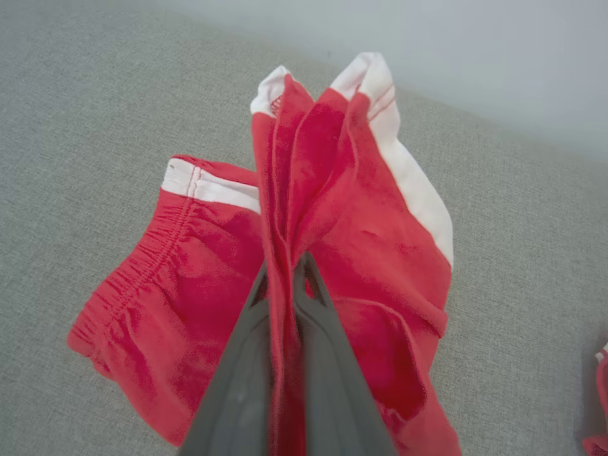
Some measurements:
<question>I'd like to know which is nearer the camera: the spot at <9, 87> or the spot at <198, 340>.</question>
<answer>That's the spot at <198, 340>.</answer>
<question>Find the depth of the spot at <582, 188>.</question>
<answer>It's about 28.1 centimeters away.</answer>
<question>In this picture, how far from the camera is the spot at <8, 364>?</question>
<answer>16.8 centimeters from the camera.</answer>
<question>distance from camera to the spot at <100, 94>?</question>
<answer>About 25.2 centimeters.</answer>
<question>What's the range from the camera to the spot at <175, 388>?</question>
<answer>That's 13.7 centimeters.</answer>
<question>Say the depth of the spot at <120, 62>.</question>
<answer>It's roughly 27.3 centimeters from the lens.</answer>
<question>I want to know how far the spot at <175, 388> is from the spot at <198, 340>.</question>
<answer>2.4 centimeters or so.</answer>
